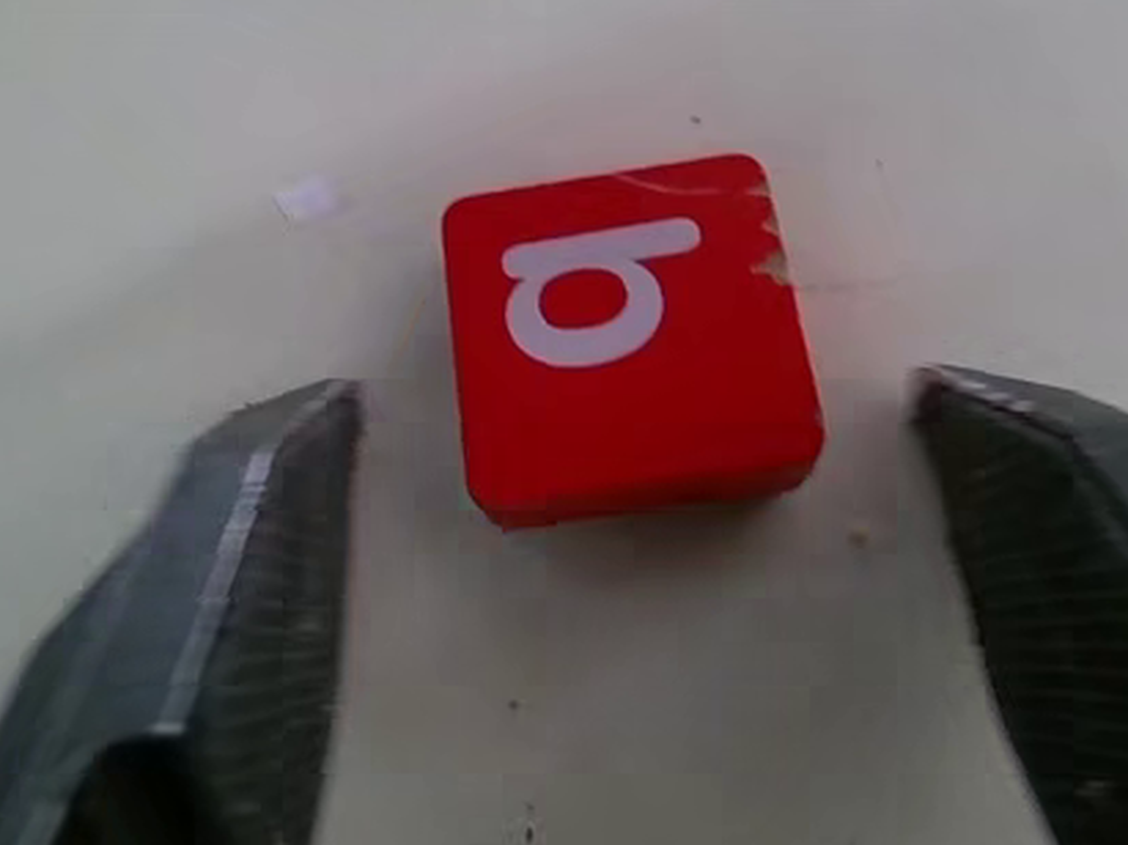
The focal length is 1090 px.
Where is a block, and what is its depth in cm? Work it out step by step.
Location: (629, 336)
Endpoints: (456, 366), (796, 317)
Size in pixels = √((796 - 456)² + (366 - 317)²) = 344 px
Actual size ≈ 3.1 cm
Depth = focal length · actual size / size in pixels = 1090 · 3.1 / 344 = 9.8 cm
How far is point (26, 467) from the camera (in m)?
0.113
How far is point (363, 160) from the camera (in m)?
0.126
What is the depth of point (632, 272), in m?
0.101
